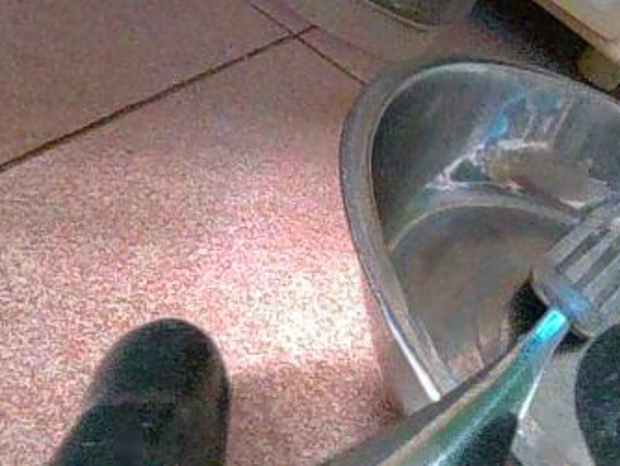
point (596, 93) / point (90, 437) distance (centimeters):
15.9
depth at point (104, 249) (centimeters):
13.1
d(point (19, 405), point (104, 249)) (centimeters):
3.5
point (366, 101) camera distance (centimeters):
14.4
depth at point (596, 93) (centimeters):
18.9
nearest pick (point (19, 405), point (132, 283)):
point (19, 405)
